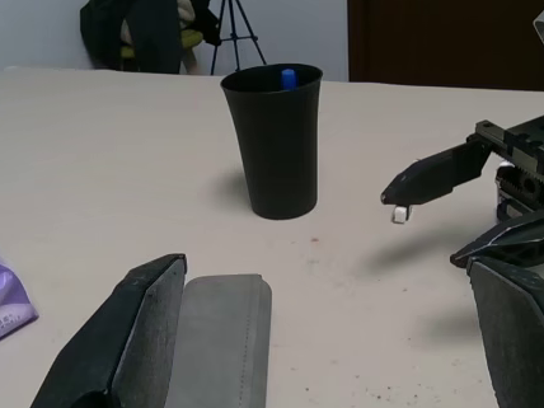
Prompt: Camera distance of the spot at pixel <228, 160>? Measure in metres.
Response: 0.544 metres.

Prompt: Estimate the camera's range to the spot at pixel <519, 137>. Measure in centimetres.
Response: 28.0 centimetres.

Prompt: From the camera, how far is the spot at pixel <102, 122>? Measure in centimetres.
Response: 70.2 centimetres.

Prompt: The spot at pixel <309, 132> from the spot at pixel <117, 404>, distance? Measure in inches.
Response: 13.2 inches.

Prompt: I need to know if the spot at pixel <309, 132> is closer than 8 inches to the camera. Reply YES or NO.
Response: NO.

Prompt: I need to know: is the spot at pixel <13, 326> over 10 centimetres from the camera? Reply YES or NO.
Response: YES.

